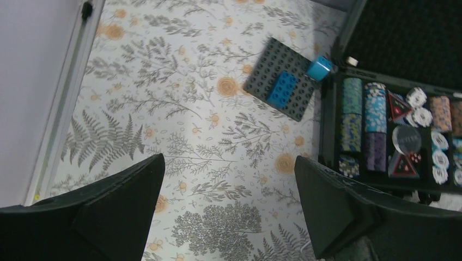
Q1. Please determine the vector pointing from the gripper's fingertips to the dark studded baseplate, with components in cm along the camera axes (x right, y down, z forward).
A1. [9.7, -16.5, 31.5]

